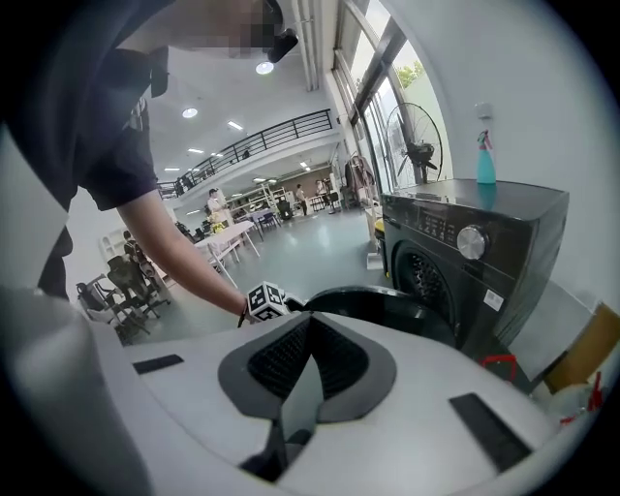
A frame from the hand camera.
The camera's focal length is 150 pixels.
Operator: Which one is closer to the lens, the spot at pixel (314, 136) or the spot at pixel (348, 132), in this image? Answer in JSON.
Robot: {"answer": "spot at pixel (348, 132)"}
Operator: the depth at the spot at pixel (231, 266)? Use metres. Answer in JSON.
Robot: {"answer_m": 2.82}
Operator: Which is farther away in this picture, the spot at pixel (315, 249) or the spot at pixel (247, 280)? Answer in JSON.
Robot: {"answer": "spot at pixel (315, 249)"}
Operator: The spot at pixel (351, 151) or the spot at pixel (294, 258), farther from camera? Answer in JSON.
Robot: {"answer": "spot at pixel (351, 151)"}
Operator: Find the real distance, not the image one, between the spot at pixel (351, 151) and the spot at pixel (314, 136). Use metres. Answer in JSON.
Robot: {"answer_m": 1.62}
Operator: Let me check the distance from the spot at pixel (231, 266) to the spot at pixel (247, 280). Use metres. Answer in JSON.
Robot: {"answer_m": 1.03}
